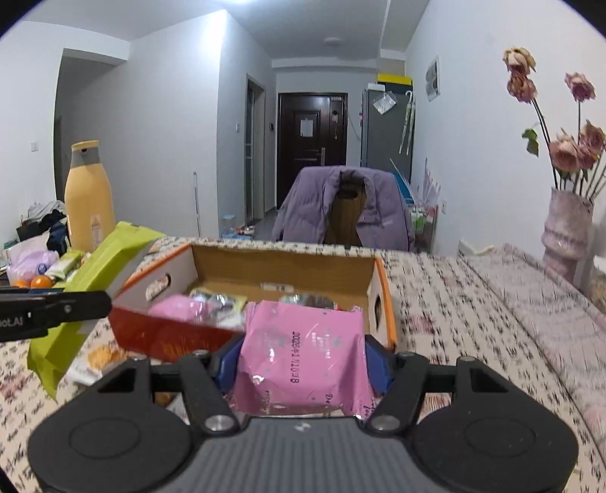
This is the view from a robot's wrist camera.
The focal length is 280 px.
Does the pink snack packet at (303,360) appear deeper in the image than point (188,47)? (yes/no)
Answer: no
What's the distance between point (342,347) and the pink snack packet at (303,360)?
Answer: approximately 1.9cm
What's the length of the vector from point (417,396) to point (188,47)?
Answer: approximately 336.8cm
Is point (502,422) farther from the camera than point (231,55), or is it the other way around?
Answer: point (231,55)
